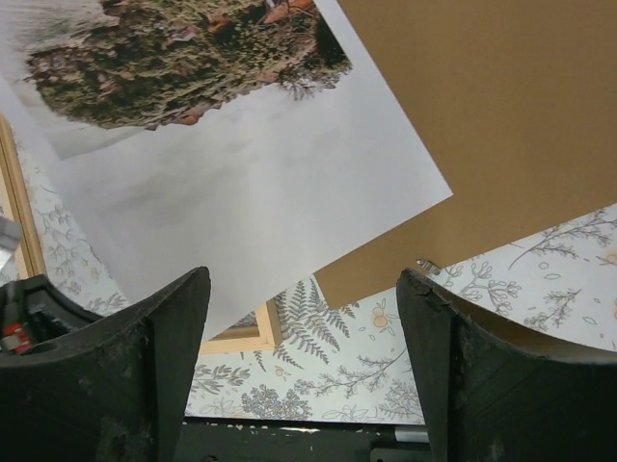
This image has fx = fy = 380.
### Does the end effector need a leftward or rightward shift to align with the small metal clip at <429, 267>?
[A] left [B] right
B

### Does the end effector need a leftward or rightward shift to align with the white sheet at <262, 192>?
[A] right [B] left
B

### Does the end effector need a leftward or rightward shift to align with the brown backing board at <504, 86>?
[A] right [B] left
A

